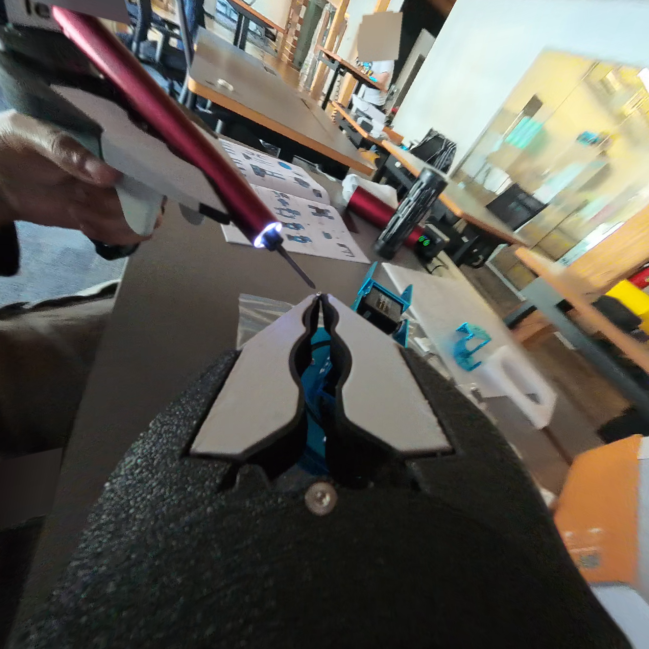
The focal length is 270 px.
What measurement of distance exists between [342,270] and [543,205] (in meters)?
2.45

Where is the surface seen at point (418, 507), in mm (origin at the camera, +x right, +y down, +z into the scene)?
(17, 34, 50)

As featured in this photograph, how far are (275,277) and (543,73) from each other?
5831 mm

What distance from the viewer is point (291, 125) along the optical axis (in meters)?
1.06

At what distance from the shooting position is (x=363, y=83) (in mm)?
3518

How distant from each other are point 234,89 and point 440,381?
136.1 cm

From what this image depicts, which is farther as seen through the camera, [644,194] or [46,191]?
[644,194]

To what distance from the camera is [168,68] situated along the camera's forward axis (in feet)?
6.99

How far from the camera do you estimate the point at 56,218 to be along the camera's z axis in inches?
7.91

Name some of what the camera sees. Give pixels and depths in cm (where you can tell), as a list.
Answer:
- blue metal servo bracket assembly (381, 309): 26.9 cm
- grey table (182, 298): 29.0 cm
- red metal electric screwdriver (165, 123): 14.2 cm
- tiny silver screw (318, 294)

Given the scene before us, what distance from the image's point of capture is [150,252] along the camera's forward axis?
314 mm

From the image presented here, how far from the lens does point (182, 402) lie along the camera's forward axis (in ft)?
0.25

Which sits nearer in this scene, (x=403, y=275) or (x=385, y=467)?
(x=385, y=467)

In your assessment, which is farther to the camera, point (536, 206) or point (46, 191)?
point (536, 206)

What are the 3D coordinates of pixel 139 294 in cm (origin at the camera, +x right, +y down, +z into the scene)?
(-18.4, -3.0, 27.1)

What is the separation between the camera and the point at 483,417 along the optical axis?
0.07m

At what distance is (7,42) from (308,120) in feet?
4.67

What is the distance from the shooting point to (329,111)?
484.4 cm
